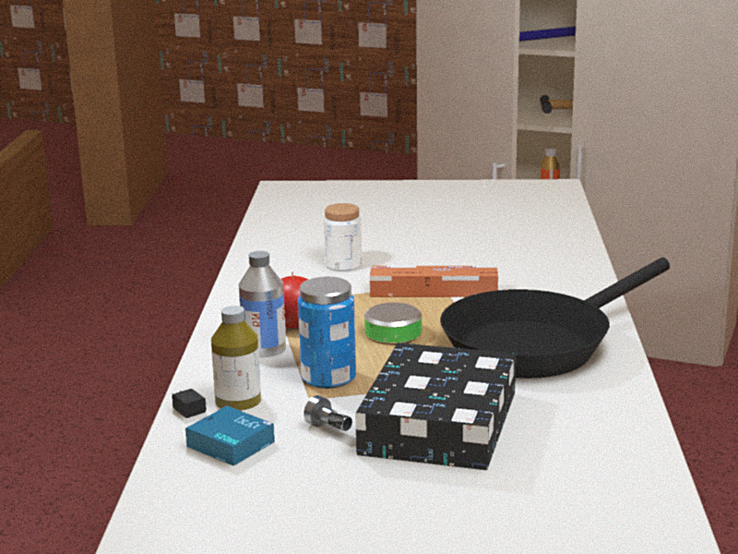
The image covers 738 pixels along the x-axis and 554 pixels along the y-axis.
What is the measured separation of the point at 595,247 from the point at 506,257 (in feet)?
0.535

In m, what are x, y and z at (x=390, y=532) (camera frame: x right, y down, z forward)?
(0.024, 0.278, 1.356)

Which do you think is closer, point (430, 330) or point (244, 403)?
point (244, 403)

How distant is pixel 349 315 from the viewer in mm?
1657

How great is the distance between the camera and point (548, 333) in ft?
6.002

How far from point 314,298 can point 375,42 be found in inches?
144.04

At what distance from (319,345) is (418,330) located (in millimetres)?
217

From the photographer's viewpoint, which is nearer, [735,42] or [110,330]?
[735,42]

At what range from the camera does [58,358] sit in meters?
3.422

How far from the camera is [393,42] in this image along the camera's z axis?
512.8 cm

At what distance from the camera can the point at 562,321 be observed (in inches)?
72.94

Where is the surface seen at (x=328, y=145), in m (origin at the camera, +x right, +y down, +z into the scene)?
(-0.174, -0.570, 5.405)

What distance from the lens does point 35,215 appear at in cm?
425.7

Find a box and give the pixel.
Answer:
(437,406)

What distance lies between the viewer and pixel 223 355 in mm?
1604

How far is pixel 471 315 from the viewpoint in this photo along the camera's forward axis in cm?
185.5

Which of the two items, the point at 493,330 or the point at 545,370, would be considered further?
the point at 493,330

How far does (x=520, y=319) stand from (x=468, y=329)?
0.089 m
